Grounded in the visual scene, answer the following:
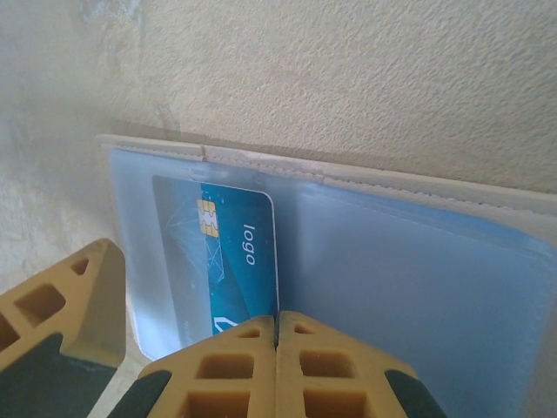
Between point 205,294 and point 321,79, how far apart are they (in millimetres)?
81

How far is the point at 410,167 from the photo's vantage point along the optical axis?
0.242 feet

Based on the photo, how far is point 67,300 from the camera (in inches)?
3.81

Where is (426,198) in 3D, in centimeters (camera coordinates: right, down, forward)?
(3.2, -0.2, 7.2)

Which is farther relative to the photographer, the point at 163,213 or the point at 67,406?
the point at 163,213

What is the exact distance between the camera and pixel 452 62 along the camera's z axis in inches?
2.51

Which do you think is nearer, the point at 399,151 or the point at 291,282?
the point at 399,151

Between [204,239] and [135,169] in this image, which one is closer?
[204,239]

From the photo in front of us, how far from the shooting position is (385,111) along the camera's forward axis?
0.241 ft

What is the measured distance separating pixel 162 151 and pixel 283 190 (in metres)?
0.056

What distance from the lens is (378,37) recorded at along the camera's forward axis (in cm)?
7.0

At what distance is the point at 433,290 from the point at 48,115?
196 millimetres

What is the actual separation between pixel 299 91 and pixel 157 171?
6.7cm

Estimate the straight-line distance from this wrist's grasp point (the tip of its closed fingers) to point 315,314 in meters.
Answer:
0.012

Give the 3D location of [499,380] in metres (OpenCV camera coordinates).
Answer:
(0.048, 0.037, 0.073)

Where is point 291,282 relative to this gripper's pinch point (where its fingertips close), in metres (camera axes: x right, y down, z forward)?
(0.004, -0.012, 0.006)

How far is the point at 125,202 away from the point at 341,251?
0.102 meters

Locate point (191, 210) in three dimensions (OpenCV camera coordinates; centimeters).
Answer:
(-2.9, 0.1, 11.6)

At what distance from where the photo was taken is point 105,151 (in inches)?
5.94

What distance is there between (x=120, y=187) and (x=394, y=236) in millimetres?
118

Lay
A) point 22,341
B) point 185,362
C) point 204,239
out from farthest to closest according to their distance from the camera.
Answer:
1. point 204,239
2. point 22,341
3. point 185,362

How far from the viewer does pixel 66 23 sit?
0.141 metres

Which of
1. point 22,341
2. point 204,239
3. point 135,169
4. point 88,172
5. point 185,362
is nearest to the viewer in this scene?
point 185,362

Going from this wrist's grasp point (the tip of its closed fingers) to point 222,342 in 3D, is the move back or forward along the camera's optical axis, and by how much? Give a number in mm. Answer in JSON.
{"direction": "back", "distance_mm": 20}

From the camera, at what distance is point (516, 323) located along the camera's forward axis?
6.8 cm

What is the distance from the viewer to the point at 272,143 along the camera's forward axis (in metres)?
0.094

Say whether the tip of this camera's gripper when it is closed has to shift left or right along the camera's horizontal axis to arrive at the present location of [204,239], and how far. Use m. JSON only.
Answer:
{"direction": "left", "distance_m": 0.024}
